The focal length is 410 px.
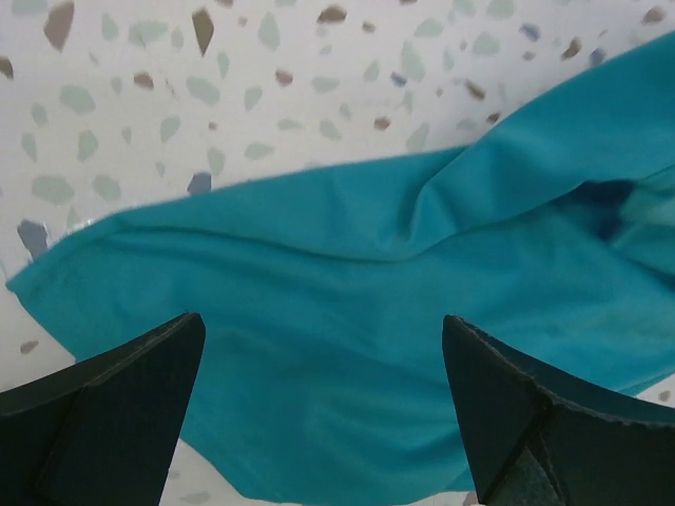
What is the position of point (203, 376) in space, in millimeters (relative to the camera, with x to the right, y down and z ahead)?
(-77, 66, 223)

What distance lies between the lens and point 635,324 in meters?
0.28

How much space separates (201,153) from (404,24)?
0.506 ft

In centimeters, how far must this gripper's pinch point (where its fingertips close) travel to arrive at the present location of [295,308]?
9.0

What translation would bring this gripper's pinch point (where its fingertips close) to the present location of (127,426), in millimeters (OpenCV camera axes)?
(-42, 15, -54)

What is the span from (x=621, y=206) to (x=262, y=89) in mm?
241

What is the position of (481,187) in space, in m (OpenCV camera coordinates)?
(0.078, -0.039, 0.233)

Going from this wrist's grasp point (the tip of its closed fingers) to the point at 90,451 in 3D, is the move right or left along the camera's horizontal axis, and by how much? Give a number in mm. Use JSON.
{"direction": "left", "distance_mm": 42}

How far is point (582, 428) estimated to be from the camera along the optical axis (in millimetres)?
64

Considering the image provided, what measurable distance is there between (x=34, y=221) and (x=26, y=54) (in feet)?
0.29

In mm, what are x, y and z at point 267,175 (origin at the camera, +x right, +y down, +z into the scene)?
(-45, -47, 241)

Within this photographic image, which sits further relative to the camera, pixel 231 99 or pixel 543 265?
pixel 543 265

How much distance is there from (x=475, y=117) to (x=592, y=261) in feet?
0.42

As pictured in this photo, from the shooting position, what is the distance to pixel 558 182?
0.713 feet

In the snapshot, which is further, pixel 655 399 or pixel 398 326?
pixel 655 399

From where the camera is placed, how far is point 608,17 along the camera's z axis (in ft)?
0.99

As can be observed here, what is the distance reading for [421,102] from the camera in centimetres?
26.5

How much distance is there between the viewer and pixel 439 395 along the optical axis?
0.823ft

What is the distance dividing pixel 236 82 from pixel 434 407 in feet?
0.75

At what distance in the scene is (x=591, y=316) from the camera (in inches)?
10.87

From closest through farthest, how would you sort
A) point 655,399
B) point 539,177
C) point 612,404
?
point 612,404 → point 539,177 → point 655,399

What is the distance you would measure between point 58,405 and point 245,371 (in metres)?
0.16

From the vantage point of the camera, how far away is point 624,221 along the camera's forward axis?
0.27 metres

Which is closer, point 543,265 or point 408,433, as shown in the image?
point 408,433

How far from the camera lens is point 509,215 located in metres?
0.24

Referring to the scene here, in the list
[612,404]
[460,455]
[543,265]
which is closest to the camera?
[612,404]

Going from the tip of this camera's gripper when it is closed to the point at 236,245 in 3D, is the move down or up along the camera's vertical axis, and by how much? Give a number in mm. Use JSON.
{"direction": "up", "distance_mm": 31}
